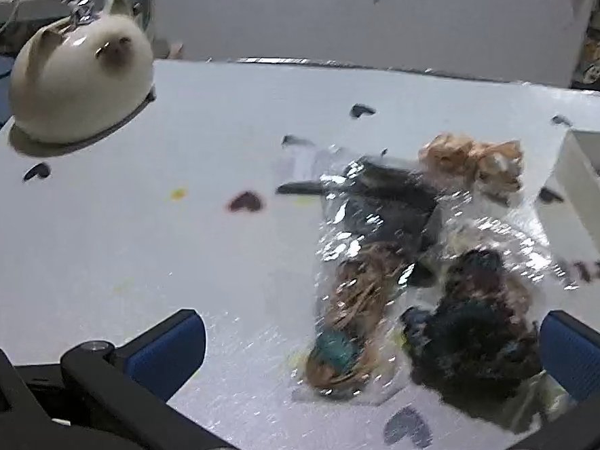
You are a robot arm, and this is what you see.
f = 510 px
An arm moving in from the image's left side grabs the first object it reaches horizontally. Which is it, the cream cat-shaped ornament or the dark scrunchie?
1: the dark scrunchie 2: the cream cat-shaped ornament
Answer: 2
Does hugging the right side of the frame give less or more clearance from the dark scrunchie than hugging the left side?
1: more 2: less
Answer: 2
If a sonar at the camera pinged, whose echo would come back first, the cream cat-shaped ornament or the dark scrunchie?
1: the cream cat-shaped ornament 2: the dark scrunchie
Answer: 2
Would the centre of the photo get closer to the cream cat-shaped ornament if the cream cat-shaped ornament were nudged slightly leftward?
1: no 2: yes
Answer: 1
